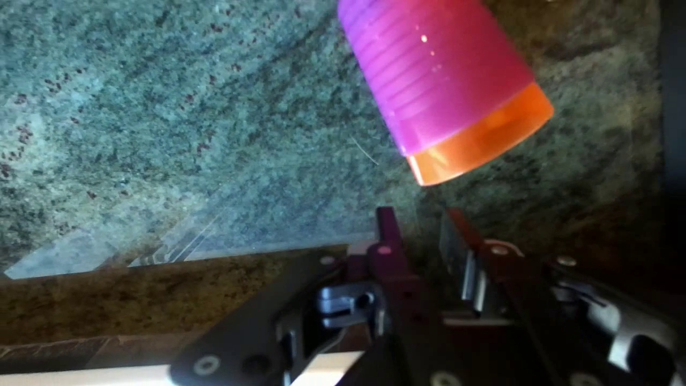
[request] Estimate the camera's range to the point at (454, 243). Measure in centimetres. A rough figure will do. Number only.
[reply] 16
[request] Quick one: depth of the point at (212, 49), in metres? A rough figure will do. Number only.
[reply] 0.24
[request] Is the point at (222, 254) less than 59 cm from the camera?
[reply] yep
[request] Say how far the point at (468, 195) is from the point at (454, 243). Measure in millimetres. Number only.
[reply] 111
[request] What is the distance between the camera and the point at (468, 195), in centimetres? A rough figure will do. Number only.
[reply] 26
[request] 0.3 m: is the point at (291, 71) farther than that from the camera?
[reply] nope
